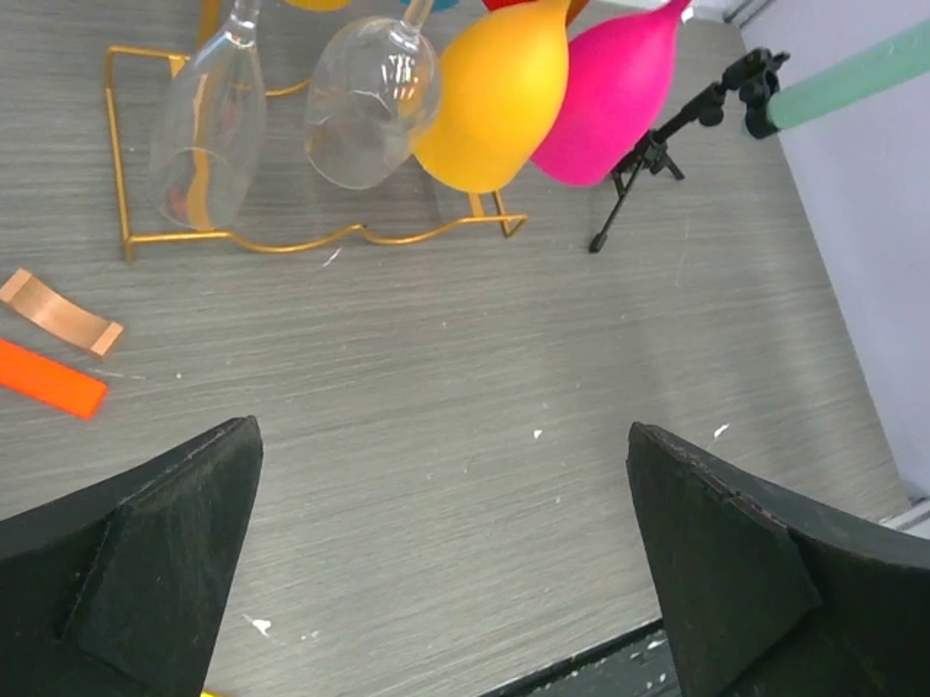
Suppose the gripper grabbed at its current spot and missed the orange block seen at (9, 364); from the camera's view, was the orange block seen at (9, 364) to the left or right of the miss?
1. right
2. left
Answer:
2
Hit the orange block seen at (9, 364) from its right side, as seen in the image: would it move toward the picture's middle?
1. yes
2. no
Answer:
2
